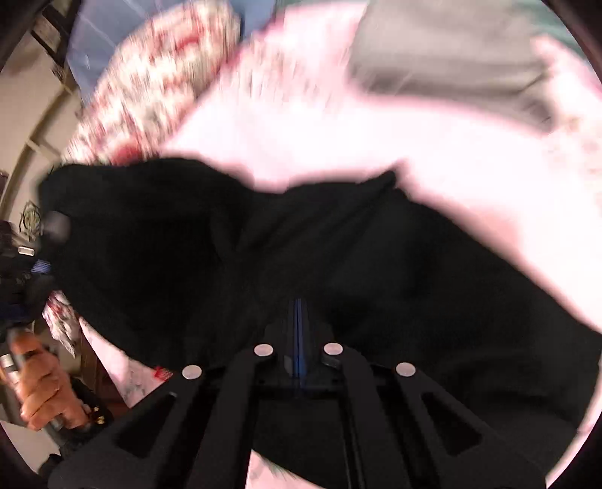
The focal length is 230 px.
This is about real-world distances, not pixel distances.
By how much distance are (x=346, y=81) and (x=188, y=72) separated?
0.989 ft

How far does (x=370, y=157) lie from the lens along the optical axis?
185 millimetres

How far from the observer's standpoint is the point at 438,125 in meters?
0.17

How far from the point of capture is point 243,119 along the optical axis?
27.6 cm

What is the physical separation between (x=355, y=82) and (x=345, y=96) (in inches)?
1.11

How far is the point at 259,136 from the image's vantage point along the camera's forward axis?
0.25 metres

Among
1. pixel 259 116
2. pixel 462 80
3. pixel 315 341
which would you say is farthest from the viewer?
pixel 259 116

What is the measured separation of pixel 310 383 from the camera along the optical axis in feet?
0.21

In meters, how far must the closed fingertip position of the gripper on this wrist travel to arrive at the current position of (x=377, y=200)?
0.10

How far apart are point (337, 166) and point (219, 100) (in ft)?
0.90

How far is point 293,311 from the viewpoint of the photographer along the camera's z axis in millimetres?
104

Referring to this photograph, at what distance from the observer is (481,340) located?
0.10 metres

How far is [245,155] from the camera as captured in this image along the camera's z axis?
0.25 metres

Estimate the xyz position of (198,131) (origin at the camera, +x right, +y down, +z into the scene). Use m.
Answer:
(-0.161, -0.185, 0.317)

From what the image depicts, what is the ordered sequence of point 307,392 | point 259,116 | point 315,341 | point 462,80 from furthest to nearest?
1. point 259,116
2. point 462,80
3. point 315,341
4. point 307,392

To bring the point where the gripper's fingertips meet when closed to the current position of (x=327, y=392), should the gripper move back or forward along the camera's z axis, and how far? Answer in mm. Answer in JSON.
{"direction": "back", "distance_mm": 65}

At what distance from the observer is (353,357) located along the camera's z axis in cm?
7.1

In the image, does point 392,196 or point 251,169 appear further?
point 251,169

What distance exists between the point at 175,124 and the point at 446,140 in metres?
0.42

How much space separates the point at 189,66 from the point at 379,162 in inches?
15.68

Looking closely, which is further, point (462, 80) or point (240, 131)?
point (240, 131)

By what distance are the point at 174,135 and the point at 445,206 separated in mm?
426

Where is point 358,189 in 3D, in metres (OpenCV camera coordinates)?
(0.044, -0.042, 0.165)

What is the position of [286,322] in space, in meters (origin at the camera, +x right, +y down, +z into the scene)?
(-0.005, 0.033, 0.097)

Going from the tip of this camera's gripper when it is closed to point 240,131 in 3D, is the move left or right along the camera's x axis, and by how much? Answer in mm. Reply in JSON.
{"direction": "left", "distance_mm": 76}

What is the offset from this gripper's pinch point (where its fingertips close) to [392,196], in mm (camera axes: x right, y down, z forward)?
(68, -73, 29)
